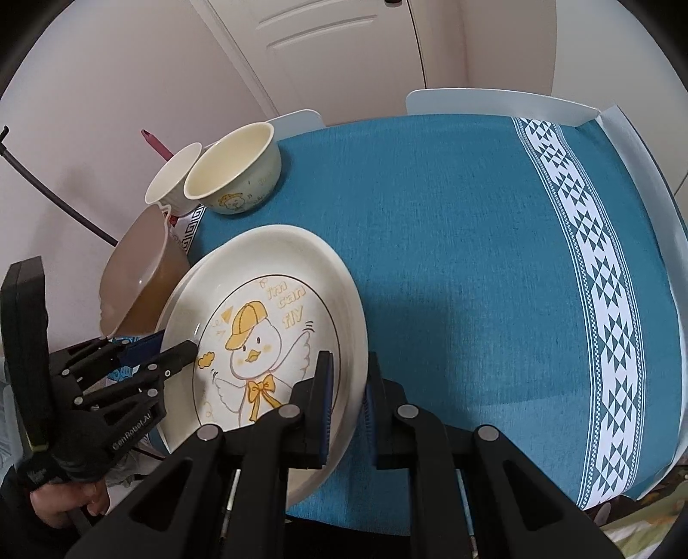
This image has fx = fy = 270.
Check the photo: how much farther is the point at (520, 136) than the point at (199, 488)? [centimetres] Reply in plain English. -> 12.2 cm.
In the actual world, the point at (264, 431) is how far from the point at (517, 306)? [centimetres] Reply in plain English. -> I'd say 14.0 cm.
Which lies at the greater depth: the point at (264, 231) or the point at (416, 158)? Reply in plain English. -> The point at (416, 158) is the more distant one.
